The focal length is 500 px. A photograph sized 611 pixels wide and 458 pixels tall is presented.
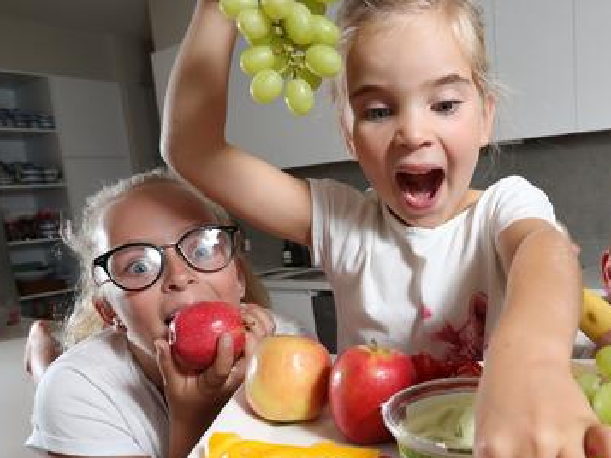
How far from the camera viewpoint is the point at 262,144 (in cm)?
322

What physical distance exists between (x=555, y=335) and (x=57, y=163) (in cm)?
468

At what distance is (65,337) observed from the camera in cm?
125

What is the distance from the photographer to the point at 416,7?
62cm

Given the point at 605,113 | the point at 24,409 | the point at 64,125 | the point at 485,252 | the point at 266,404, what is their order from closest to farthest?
1. the point at 266,404
2. the point at 485,252
3. the point at 24,409
4. the point at 605,113
5. the point at 64,125

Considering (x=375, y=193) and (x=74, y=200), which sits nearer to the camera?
(x=375, y=193)

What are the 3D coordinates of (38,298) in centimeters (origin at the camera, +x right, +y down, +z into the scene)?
(-202, 54, 437)

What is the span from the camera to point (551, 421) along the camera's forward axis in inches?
8.9

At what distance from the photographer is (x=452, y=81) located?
59cm

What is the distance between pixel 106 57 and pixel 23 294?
2139 millimetres

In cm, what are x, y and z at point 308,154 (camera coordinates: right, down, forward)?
(4, -44, 301)

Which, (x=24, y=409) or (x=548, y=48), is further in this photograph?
(x=548, y=48)

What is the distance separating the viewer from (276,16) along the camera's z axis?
1.41ft

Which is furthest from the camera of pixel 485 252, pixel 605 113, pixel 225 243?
pixel 605 113

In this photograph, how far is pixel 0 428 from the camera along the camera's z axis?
1254 millimetres

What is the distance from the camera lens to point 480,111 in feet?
2.13

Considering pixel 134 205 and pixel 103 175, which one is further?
pixel 103 175

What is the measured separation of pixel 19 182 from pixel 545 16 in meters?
3.92

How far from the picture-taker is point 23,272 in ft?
14.5

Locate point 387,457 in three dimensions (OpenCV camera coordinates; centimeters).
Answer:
(8, 20, 44)

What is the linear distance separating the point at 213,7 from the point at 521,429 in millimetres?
549

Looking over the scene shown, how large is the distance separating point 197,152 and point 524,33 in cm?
193

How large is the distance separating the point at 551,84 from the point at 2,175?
13.0 feet
